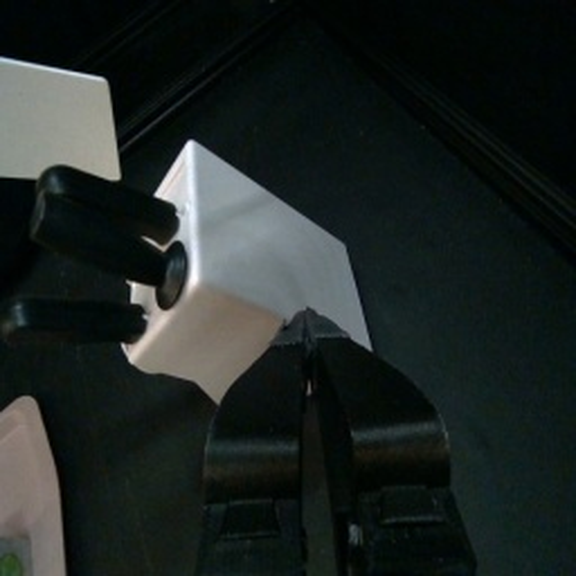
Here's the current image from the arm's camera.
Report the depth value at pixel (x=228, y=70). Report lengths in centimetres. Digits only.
41.6
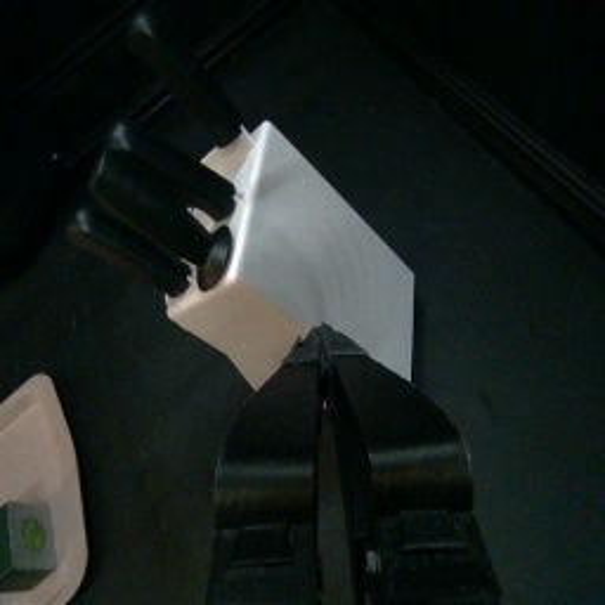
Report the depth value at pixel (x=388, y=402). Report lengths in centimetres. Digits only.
8.9
